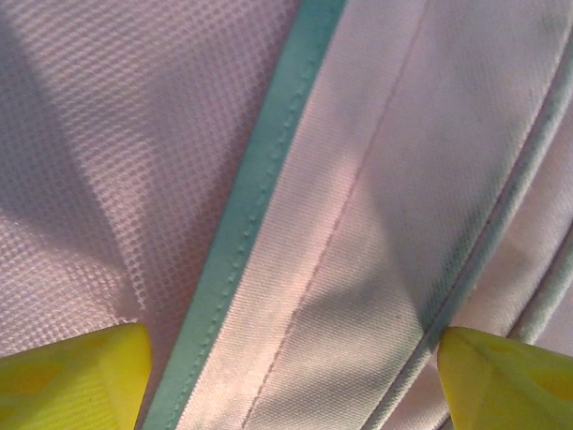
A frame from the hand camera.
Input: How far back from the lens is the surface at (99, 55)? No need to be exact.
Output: 8cm
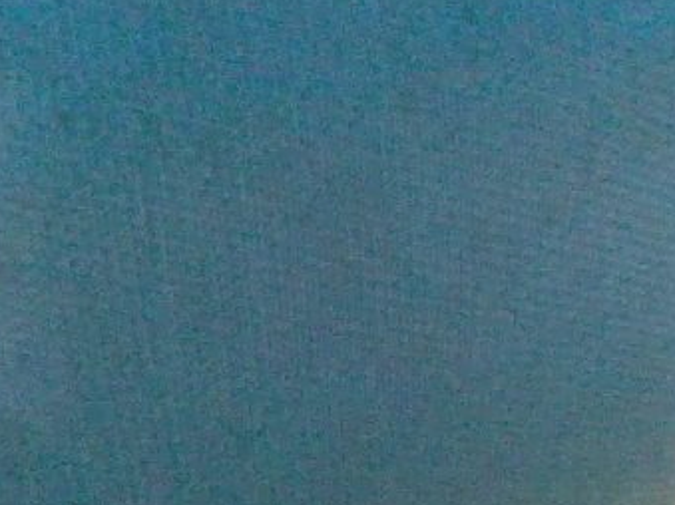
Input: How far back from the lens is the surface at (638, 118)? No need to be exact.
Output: 6cm
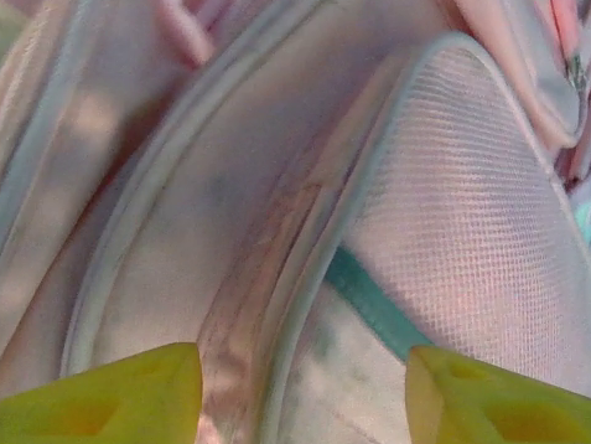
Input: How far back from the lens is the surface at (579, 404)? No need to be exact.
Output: 7cm
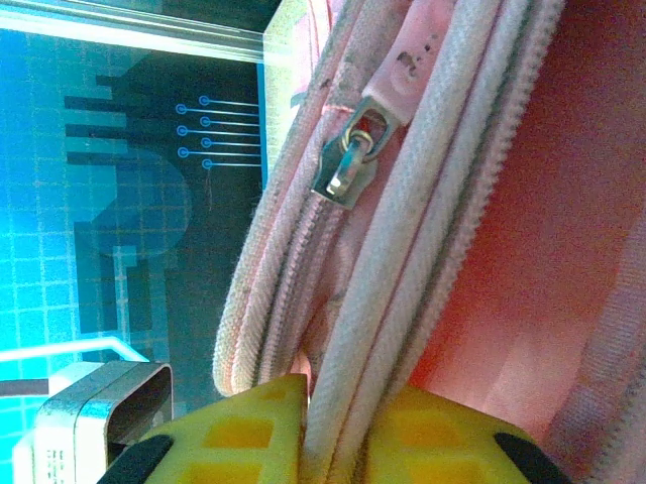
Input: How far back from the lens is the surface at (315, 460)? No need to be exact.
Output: 7cm
